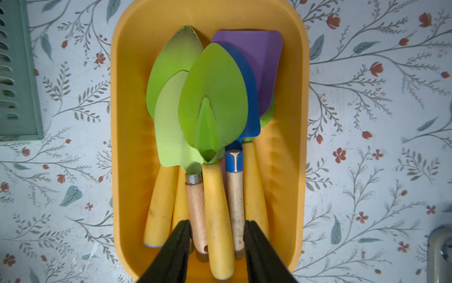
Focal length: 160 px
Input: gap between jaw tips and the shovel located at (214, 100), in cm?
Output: Distance is 9.0 cm.
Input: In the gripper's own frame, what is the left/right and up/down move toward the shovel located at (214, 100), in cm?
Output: The gripper should go 0.5 cm to the left and 5.5 cm up.
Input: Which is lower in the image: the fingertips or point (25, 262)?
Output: Point (25, 262) is lower in the image.
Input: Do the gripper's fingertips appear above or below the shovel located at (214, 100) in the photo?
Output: In the photo, the gripper's fingertips are below the shovel located at (214, 100).
